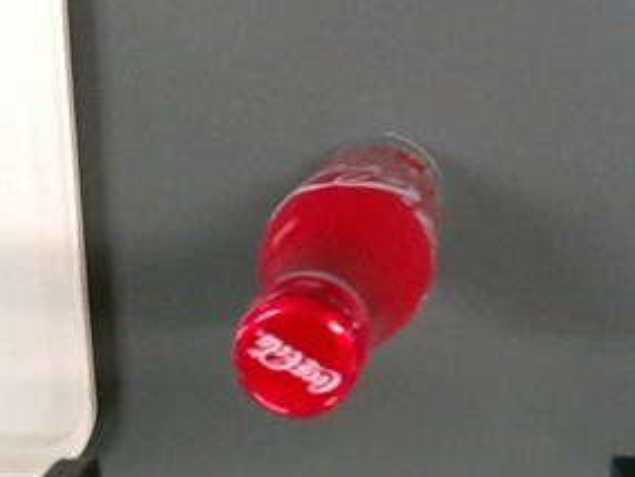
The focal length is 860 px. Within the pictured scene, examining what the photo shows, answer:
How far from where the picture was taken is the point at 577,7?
336mm

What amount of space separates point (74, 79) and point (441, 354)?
0.197 m

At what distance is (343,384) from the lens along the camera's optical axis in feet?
0.631

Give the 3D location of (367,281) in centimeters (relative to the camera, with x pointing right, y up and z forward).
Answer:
(1.3, -1.1, 22.4)

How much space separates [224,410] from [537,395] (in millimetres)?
140

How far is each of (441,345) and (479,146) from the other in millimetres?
89

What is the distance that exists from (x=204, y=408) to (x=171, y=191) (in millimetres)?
100

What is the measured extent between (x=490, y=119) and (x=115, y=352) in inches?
7.71

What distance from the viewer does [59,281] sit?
1.293ft

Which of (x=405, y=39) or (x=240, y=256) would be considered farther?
(x=240, y=256)

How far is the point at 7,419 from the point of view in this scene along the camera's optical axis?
1.355 feet

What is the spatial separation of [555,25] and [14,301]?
264mm

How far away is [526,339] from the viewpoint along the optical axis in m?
0.371

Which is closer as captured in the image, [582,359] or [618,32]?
[618,32]

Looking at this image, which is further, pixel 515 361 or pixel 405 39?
pixel 515 361

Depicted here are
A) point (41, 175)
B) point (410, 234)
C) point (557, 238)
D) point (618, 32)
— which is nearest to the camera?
point (410, 234)

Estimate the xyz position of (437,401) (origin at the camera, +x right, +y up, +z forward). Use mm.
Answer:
(54, -72, 384)

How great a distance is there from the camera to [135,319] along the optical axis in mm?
395

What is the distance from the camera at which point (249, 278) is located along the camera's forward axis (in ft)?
1.256

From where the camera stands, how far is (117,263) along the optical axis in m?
0.390

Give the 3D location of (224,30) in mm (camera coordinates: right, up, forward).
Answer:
(-38, 87, 359)

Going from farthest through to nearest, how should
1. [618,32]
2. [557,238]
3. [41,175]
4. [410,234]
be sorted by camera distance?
1. [41,175]
2. [557,238]
3. [618,32]
4. [410,234]

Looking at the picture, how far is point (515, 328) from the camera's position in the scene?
371 millimetres
